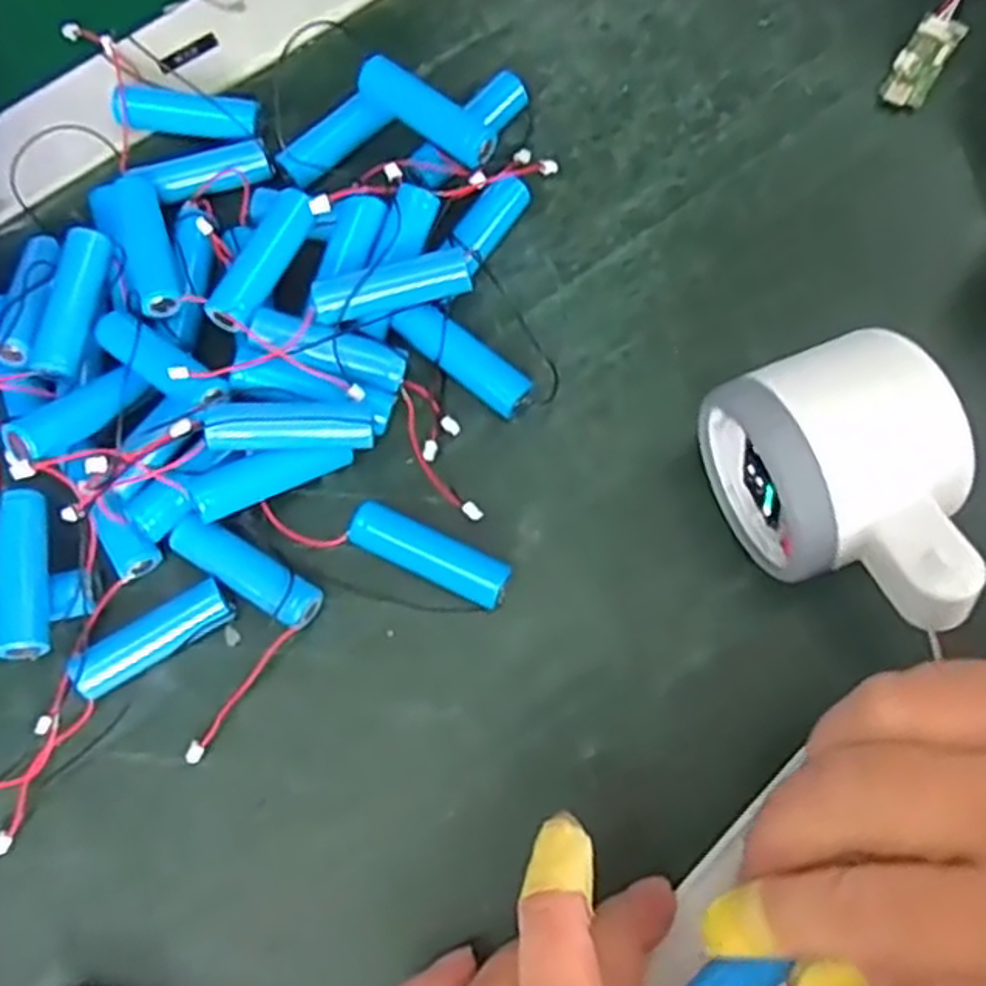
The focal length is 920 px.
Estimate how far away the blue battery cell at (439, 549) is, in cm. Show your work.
Opposite edges: (352, 517), (503, 590)
True size ≈ 5.2 cm
Size in the image = √((503 - 352)² + (590 - 517)²) = 168 px
Depth = focal length · true size / size in the image = 920 · 5.2 / 168 = 28.5 cm
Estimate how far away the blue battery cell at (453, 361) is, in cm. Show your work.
Opposite edges: (402, 311), (522, 403)
True size ≈ 4.9 cm
Size in the image = √((522 - 402)² + (403 - 311)²) = 151 px
Depth = focal length · true size / size in the image = 920 · 4.9 / 151 = 29.9 cm
